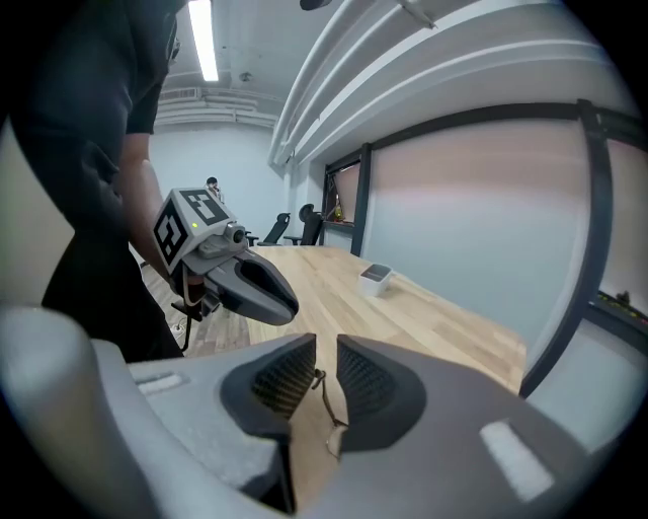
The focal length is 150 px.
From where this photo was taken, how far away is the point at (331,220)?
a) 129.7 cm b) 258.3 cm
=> b
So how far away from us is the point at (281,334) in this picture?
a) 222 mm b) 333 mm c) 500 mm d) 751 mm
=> b
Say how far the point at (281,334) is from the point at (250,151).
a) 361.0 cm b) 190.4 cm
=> a
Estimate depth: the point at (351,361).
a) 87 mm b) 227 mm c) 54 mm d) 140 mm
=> a
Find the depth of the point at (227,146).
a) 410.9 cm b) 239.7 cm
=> b
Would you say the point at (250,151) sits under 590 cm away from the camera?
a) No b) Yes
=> b
